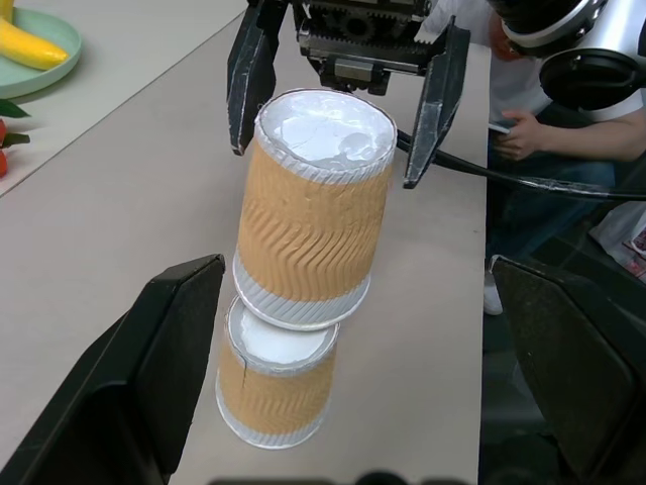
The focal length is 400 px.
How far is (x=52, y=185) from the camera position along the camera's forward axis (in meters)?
0.328

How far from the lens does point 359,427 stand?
233mm

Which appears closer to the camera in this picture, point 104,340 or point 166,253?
point 104,340

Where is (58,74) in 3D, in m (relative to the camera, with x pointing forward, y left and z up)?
(0.402, 0.268, 0.176)

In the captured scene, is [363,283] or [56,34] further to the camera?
[56,34]

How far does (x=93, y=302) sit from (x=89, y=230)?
6.8cm

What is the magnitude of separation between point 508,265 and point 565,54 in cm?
24.7

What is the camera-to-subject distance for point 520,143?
916mm

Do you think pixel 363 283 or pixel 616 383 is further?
pixel 363 283

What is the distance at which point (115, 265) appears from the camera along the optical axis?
286 millimetres

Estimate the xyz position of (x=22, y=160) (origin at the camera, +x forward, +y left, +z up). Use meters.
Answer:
(0.340, 0.258, 0.074)

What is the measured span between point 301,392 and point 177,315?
0.133m

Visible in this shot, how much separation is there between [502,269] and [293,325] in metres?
0.097

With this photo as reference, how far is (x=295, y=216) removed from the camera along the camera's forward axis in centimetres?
13.9

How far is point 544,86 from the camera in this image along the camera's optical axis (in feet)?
0.933

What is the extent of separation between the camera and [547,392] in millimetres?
78

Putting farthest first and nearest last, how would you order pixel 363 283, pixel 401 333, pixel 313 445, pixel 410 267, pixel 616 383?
pixel 410 267 → pixel 401 333 → pixel 313 445 → pixel 363 283 → pixel 616 383

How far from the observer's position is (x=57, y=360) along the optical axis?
0.237 metres

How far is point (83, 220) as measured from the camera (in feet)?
1.013

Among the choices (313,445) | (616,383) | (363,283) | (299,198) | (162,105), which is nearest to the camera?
(616,383)

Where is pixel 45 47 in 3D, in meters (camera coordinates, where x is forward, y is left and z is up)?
(0.405, 0.283, 0.204)

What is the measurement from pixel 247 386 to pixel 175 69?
423 millimetres

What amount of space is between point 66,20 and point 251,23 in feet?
1.641
